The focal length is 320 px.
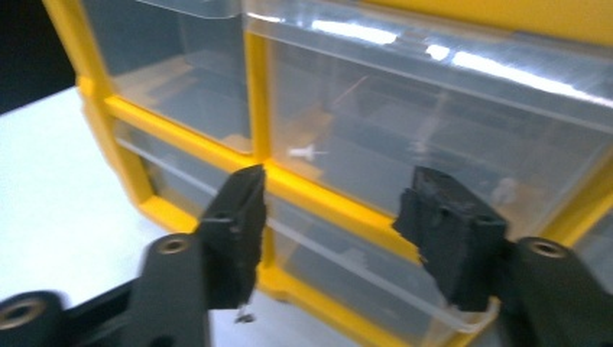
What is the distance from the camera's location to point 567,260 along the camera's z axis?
6.3 centimetres

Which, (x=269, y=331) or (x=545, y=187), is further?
(x=269, y=331)

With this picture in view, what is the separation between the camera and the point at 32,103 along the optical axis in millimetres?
406

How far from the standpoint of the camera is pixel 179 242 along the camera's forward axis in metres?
0.068

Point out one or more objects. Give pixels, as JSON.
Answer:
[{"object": "clear drawer", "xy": [425, 122]}]

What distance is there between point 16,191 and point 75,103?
6.23 inches

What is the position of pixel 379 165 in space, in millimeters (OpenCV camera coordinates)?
(28, -3, 118)

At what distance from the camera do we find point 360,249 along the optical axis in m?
0.146

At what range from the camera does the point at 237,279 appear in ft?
0.247

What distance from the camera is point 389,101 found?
10.8cm

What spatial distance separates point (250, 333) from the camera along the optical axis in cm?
21.2

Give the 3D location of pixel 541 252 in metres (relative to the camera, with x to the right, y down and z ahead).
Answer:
(0.049, 0.017, 0.065)

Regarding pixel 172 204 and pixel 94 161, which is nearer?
pixel 172 204

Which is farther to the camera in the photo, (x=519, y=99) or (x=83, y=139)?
(x=83, y=139)

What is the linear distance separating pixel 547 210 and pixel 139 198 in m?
0.264

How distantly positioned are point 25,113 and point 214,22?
406mm

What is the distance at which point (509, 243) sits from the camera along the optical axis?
70 millimetres
